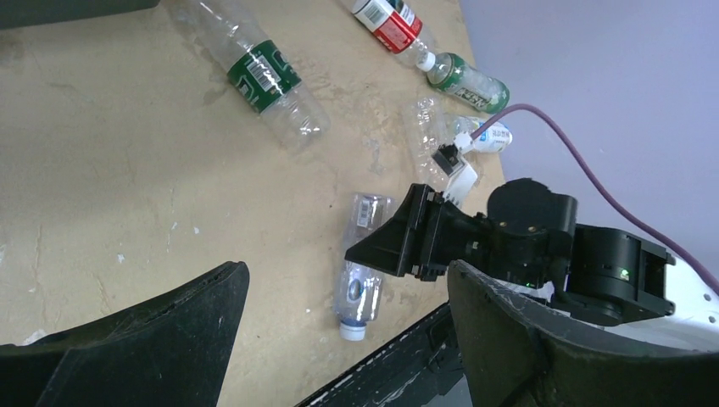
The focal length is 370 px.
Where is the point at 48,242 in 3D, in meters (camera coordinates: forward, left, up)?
(0.308, 0.269, -0.030)

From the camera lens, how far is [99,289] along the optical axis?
0.326m

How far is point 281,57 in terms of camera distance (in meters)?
0.404

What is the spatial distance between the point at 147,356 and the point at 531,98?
0.807 metres

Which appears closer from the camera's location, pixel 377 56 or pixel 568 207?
pixel 568 207

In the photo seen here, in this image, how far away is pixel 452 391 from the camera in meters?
0.593

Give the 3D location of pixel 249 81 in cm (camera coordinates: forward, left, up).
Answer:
(39.4, 12.4, 13.6)

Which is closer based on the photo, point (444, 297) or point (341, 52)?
point (341, 52)

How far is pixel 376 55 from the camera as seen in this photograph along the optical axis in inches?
22.79

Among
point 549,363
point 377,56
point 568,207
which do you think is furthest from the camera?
point 377,56

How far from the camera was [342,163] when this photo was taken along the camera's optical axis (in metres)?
0.514

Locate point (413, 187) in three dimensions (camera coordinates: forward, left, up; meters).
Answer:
(0.389, -0.052, 0.021)

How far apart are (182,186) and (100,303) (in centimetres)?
12.9

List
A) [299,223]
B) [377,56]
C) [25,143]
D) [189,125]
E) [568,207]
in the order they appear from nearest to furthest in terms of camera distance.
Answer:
[568,207] < [25,143] < [189,125] < [299,223] < [377,56]

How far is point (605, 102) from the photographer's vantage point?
2.124 ft

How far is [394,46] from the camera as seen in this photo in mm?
565

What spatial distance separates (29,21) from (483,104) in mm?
637

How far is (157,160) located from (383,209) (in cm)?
29.1

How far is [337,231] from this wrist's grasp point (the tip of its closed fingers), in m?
0.347

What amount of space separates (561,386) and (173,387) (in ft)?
0.287

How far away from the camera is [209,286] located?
4.38 inches

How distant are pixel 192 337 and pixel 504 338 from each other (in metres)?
0.083

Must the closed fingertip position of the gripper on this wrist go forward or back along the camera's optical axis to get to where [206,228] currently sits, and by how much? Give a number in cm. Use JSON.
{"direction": "forward", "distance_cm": 24.1}

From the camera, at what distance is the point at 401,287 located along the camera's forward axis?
558mm

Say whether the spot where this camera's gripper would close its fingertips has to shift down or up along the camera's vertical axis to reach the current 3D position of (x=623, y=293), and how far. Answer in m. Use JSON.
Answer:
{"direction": "down", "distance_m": 0.047}

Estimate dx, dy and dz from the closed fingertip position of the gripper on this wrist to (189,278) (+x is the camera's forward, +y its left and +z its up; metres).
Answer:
(0.225, 0.172, -0.049)

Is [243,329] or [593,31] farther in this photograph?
[593,31]
